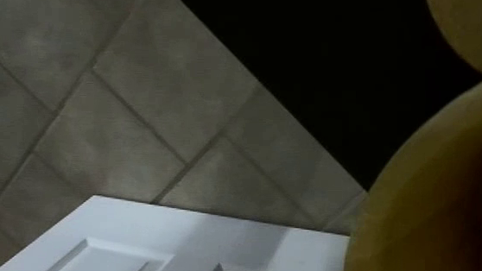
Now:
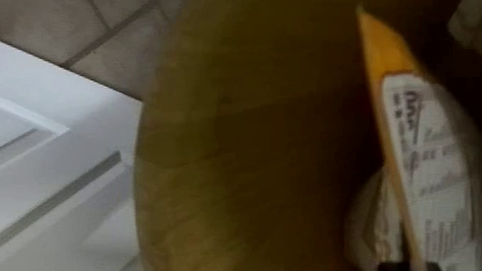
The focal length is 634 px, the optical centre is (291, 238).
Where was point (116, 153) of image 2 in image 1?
[218, 265]
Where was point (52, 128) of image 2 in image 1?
[160, 257]
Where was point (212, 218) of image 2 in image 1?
out of view
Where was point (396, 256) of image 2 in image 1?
moved
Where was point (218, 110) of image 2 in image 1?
[385, 244]
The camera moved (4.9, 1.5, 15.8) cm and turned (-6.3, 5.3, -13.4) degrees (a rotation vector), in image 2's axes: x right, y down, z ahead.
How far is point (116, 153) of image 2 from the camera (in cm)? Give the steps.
Same point in image 1: (218, 265)
Lens distortion: small
Corrected for the turn = (218, 265) rotated by (6.3, -5.3, 13.4) degrees = (162, 171)
Disparity in x = 162 − 116 = 46 px
Pixels from centre = 162 − 291 = -129 px
Depth = (focal length × move right − pixels from centre × move ahead) ÷ disparity = (634 × 4.9 − (-129) × 15.8) ÷ 46 = (3106.6 − (-2038.2)) ÷ 46 = 5144.8 ÷ 46 = 111.8 cm
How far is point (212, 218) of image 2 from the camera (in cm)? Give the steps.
Same point in image 1: out of view, so can't triangulate
Estimated depth ≈ 24.9 cm
